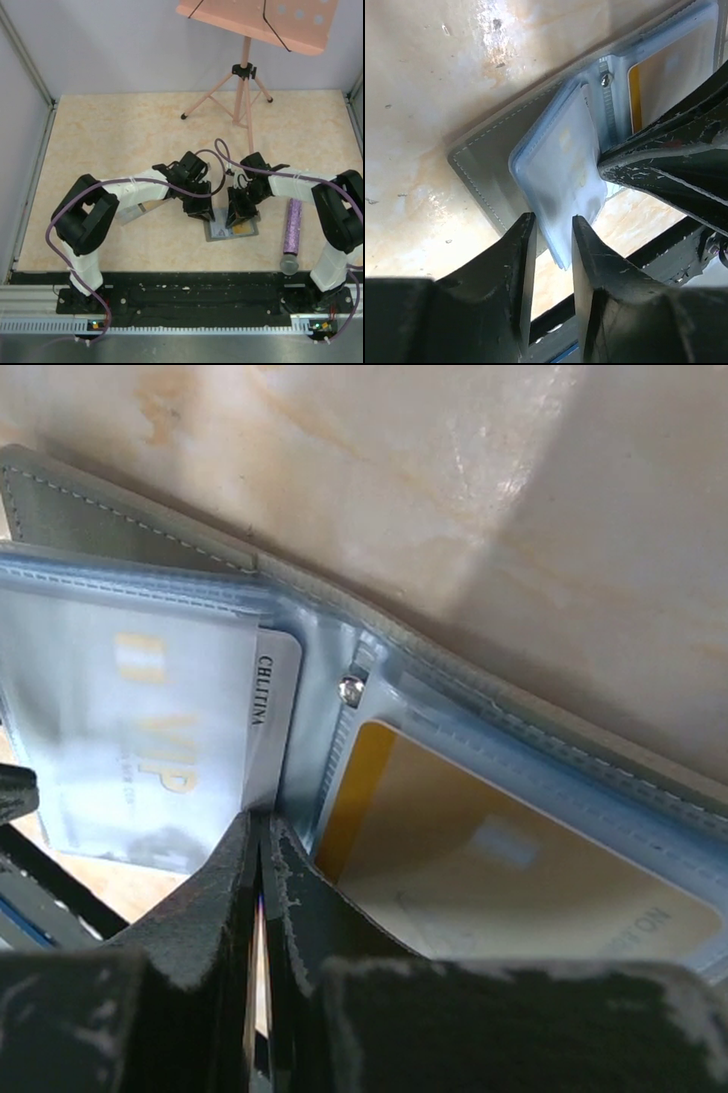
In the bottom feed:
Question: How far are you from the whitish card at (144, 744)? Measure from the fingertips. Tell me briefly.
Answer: About 3.4 centimeters from the whitish card at (144, 744).

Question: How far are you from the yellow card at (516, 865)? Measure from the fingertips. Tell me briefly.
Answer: About 6.2 centimeters from the yellow card at (516, 865).

